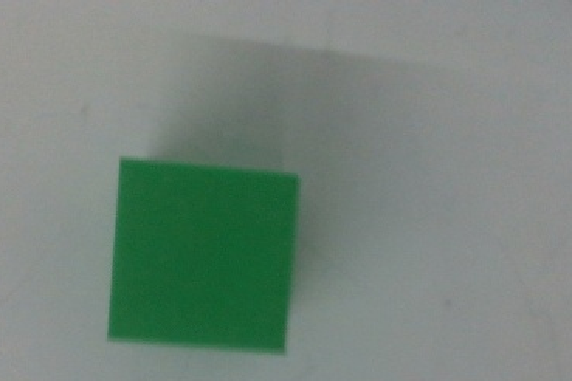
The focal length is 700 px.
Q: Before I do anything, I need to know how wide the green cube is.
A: 4.9 cm
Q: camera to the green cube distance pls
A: 19.1 cm
